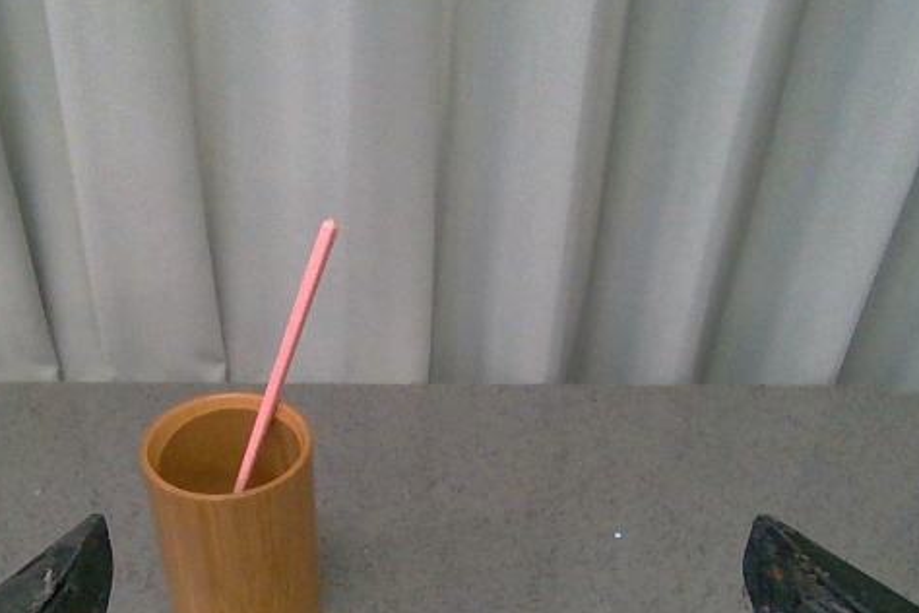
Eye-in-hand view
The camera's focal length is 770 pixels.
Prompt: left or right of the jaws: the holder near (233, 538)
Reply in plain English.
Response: Relative to my fingers, the holder near (233, 538) is on my left.

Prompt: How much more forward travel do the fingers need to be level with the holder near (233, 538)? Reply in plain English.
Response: Depth-wise, along the approach, the holder near (233, 538) lies in front of the fingers by 18 centimetres.

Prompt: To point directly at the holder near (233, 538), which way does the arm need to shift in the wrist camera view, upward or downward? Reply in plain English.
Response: To be aimed dead at the holder near (233, 538), I should move in my camera view down.

